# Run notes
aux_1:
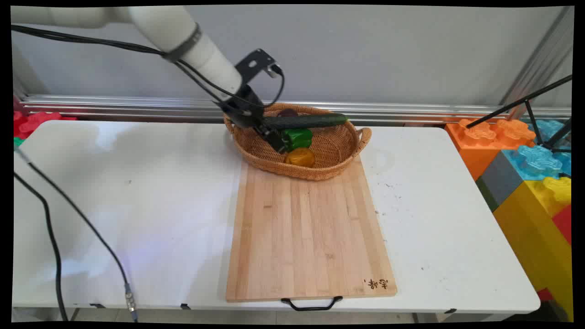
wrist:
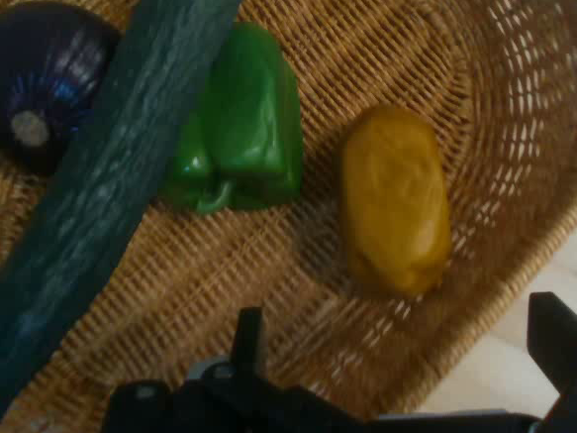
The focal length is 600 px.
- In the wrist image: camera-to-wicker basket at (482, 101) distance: 32 cm
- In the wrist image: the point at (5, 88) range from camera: 25 cm
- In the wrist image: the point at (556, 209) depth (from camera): 25 cm
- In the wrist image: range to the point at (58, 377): 28 cm
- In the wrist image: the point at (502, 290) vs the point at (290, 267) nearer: The point at (502, 290)
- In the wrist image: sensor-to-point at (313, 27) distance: 33 cm
